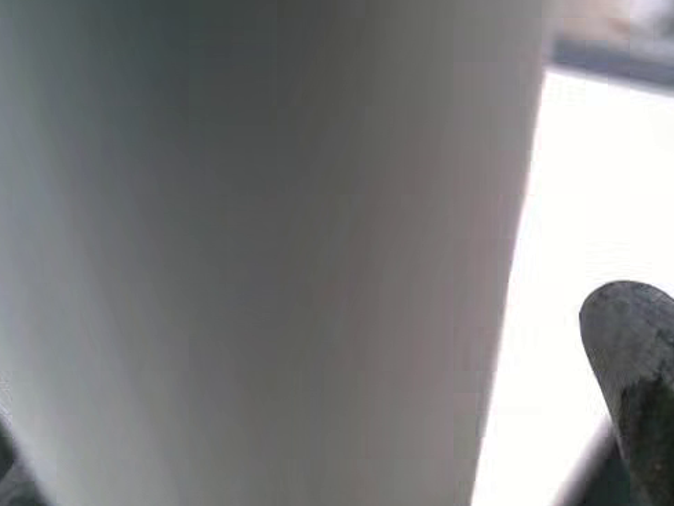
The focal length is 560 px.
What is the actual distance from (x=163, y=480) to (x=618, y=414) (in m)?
0.062

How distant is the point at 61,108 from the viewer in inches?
1.31

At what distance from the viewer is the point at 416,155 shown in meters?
0.039

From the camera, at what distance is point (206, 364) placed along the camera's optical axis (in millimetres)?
41

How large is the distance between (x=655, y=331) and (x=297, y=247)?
59mm

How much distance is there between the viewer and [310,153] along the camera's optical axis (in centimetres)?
3.5

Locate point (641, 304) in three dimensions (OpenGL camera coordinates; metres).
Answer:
(0.046, -0.008, -0.081)

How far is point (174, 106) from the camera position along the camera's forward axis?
33 millimetres

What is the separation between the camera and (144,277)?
38 mm

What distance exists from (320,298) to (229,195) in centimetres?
1.0

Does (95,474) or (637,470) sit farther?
(637,470)

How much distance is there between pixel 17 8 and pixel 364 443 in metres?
0.041

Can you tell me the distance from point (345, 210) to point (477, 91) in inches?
1.03

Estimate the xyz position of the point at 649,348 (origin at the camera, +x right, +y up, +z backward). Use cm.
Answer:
(4.2, -1.3, -7.2)

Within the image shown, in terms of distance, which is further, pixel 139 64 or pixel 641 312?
pixel 641 312

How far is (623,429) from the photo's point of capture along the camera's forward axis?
75mm

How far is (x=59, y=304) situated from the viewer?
0.040 metres

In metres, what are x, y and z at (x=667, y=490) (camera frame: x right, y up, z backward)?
(0.040, -0.029, -0.065)

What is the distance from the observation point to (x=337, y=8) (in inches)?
1.28

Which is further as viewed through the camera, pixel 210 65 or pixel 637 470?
pixel 637 470
